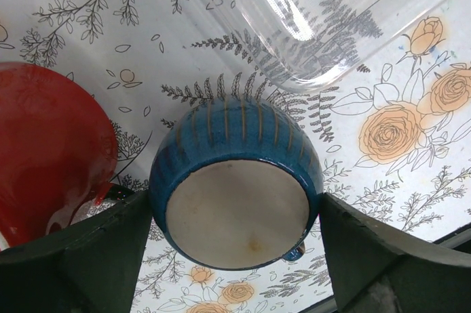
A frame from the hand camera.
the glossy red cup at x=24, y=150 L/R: Left.
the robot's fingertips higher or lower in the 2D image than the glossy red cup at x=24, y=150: Lower.
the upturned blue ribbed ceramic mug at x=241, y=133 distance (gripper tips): 1.7 inches.
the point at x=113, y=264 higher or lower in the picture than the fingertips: Lower.
